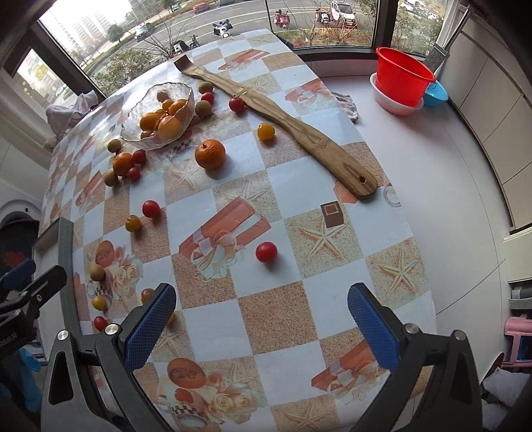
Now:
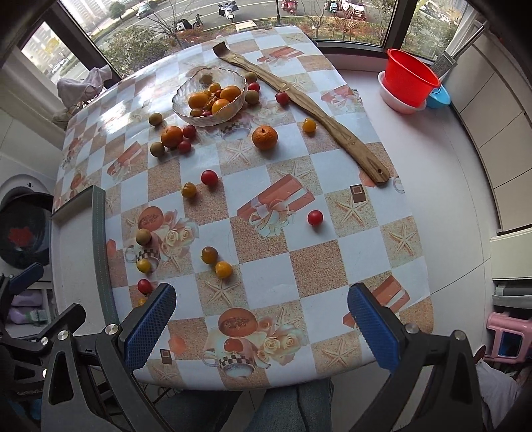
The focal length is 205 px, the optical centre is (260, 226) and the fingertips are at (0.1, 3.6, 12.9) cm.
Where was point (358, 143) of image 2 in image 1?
[331, 146]
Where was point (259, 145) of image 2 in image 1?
[202, 164]
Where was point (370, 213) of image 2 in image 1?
[351, 240]
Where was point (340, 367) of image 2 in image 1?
[309, 430]
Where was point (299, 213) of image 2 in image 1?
[249, 248]
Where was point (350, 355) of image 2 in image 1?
[322, 420]
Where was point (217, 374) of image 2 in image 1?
[172, 419]
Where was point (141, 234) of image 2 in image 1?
[94, 271]
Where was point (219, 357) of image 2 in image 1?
[172, 405]
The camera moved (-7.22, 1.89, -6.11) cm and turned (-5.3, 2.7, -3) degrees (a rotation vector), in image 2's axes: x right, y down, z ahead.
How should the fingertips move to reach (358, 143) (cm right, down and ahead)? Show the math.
Same point in image 1: (331, 146)
Lens distortion: too large to triangulate
Depth by eye ≈ 26.4 cm
Right of the camera ≈ 14.7 cm
Down from the camera ≈ -12.5 cm
Offset = (right, down, depth) − fingertips = (14.7, -12.5, 26.4) − (0.1, 3.6, 12.9) = (14.6, -16.1, 13.5) cm
Would the fingertips close on that exact spot? no
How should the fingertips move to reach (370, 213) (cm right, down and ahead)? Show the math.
Same point in image 1: (351, 240)
Lens distortion: too large to triangulate
Depth by eye ≈ 25.4 cm
Right of the camera ≈ 15.2 cm
Down from the camera ≈ -1.9 cm
Offset = (right, down, depth) − fingertips = (15.2, -1.9, 25.4) − (0.1, 3.6, 12.9) = (15.1, -5.5, 12.5) cm
Would the fingertips close on that exact spot? no
